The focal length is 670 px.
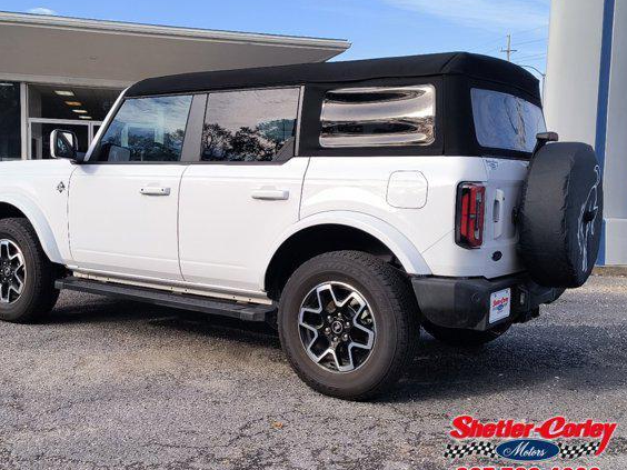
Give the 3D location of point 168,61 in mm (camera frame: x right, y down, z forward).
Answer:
(-4030, -4817, 18640)

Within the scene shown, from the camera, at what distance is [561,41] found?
380 inches

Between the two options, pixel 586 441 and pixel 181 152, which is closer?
pixel 586 441

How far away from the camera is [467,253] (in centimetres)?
365

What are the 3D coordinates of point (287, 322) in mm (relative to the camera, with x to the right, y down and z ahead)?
(-157, 529, 4040)

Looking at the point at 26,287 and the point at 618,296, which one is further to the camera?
the point at 618,296

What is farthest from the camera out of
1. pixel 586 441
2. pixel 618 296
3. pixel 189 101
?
pixel 618 296

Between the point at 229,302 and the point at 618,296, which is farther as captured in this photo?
the point at 618,296

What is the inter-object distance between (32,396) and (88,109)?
22069 millimetres

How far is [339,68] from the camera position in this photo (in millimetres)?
4178

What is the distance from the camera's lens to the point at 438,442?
3.37 meters

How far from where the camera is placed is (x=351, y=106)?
4.12 m

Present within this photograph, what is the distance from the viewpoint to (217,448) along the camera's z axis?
3.21m

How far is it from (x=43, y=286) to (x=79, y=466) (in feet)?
8.80

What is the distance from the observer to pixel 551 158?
12.7ft

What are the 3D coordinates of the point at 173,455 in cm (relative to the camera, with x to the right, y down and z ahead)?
(-65, 103, 312)

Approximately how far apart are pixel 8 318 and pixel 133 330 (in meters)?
1.04

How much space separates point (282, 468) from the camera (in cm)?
302

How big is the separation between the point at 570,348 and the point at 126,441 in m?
3.62

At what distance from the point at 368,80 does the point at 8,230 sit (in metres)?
3.26

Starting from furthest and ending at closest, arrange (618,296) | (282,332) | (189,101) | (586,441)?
(618,296) → (189,101) → (282,332) → (586,441)

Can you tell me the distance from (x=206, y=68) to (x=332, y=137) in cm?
1605

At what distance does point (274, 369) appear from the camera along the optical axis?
14.8 feet
